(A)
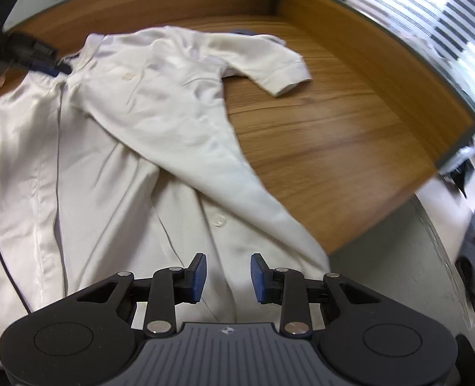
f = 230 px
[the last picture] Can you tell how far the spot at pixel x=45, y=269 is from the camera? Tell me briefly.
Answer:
0.160 metres.
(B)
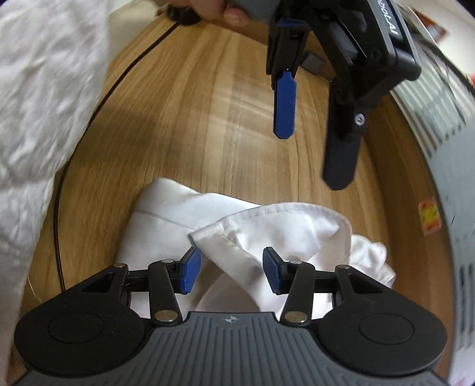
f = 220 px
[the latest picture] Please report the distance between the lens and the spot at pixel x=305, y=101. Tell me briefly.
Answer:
0.392 metres from the camera.
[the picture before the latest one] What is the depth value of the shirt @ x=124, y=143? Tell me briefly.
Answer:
Approximately 0.226 metres.
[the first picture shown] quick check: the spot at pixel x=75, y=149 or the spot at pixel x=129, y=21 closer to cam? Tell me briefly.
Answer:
the spot at pixel x=75, y=149
